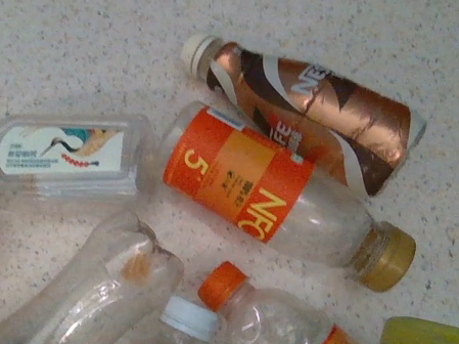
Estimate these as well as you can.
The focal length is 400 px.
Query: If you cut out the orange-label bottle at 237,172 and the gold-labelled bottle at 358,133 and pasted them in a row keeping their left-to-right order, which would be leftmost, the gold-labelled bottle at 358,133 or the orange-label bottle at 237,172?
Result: The orange-label bottle.
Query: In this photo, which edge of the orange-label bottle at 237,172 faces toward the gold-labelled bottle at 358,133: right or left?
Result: Right.
